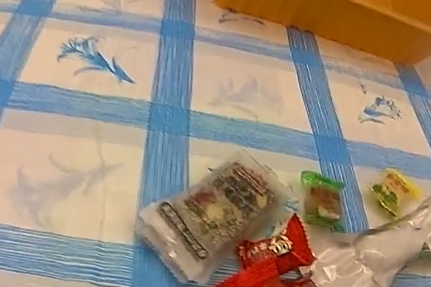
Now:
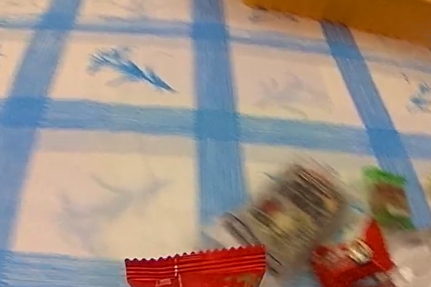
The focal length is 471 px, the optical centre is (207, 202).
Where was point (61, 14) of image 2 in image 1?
[41, 1]
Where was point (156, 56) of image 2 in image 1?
[123, 49]
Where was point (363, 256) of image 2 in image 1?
[284, 250]
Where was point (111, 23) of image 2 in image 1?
[85, 13]
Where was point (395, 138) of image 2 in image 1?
[341, 145]
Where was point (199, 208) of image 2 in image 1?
[141, 193]
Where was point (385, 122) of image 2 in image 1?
[334, 130]
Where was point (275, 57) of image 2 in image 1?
[237, 59]
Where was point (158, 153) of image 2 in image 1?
[111, 140]
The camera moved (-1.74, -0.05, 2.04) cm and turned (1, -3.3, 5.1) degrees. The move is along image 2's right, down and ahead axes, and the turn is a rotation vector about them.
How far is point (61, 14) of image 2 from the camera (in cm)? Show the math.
Same point in image 1: (41, 1)
Lens distortion: too large to triangulate
Depth ≈ 34.2 cm
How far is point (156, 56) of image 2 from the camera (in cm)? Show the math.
Same point in image 1: (123, 49)
Lens distortion: too large to triangulate
Depth ≈ 32.1 cm
